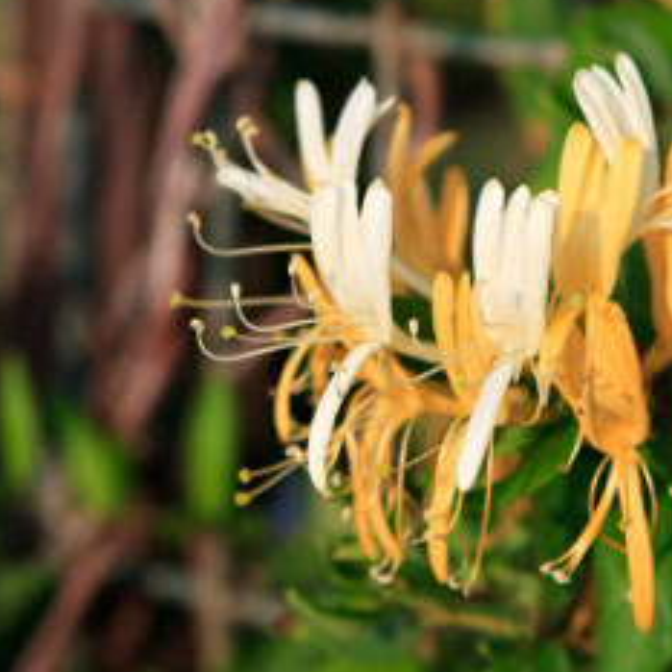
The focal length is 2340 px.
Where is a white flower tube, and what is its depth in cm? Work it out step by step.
Pixel: (506, 304)
Edges: (468, 488), (523, 188)
Span in the image = √((523 − 468)² + (488 − 188)²) = 305 px
Physical span ≈ 2.9 cm
Depth = focal length × physical span / span in the image = 2340 × 2.9 / 305 = 22.2 cm
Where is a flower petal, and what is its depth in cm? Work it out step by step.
Pixel: (333, 413)
Edges: (312, 483), (361, 344)
Span in the image = √((361 − 312)² + (483 − 344)²) = 147 px
Physical span ≈ 1.4 cm
Depth = focal length × physical span / span in the image = 2340 × 1.4 / 147 = 22.3 cm
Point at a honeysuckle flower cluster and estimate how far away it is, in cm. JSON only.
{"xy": [509, 327], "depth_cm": 22.3}
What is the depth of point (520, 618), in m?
0.277
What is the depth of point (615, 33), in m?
0.315
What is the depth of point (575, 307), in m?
0.227
